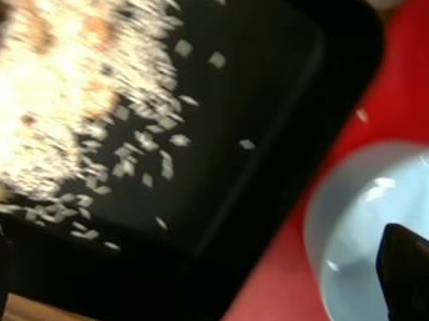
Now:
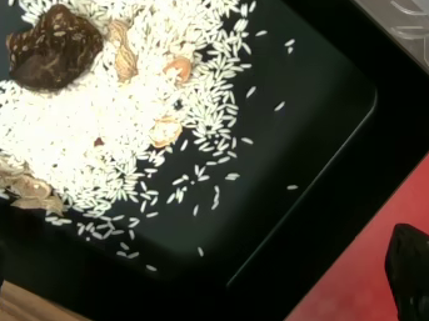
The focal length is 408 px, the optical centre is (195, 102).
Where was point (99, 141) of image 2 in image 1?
[28, 119]
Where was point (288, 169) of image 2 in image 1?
[238, 125]
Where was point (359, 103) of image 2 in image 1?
[304, 45]
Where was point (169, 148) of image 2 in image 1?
[104, 116]
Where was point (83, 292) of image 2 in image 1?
[30, 276]
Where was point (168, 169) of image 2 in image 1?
[108, 140]
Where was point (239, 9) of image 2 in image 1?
out of view
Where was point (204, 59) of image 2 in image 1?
[123, 17]
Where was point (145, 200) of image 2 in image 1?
[91, 175]
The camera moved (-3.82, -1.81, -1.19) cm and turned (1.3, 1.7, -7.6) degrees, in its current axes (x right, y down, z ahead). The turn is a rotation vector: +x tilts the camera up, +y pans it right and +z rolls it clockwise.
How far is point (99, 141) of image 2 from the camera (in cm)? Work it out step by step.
Same point in image 1: (28, 119)
Lens distortion: small
With the camera's turn undone = (28, 119) rotated by (-1.3, -1.7, 7.6) degrees = (12, 105)
Parallax in x = 12 - 99 = -87 px
Pixels from centre = 12 - 195 = -183 px
Depth = (focal length · move right - pixels from centre · move ahead) / parallax = (408 · (-3.82) - (-183) · (-1.19)) / (-87) = (-1558.56 - 217.77) / (-87) = -1776.33 / (-87) = 20.4 cm
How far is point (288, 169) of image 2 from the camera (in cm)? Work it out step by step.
Same point in image 1: (238, 125)
Lens distortion: small
With the camera's turn undone = (238, 125) rotated by (-1.3, -1.7, 7.6) degrees = (222, 139)
Parallax in x = 222 - 288 = -66 px
Pixels from centre = 222 - 195 = 27 px
Depth = (focal length · move right - pixels from centre · move ahead) / parallax = (408 · (-3.82) - 27 · (-1.19)) / (-66) = (-1558.56 - (-32.13)) / (-66) = -1526.43 / (-66) = 23.1 cm
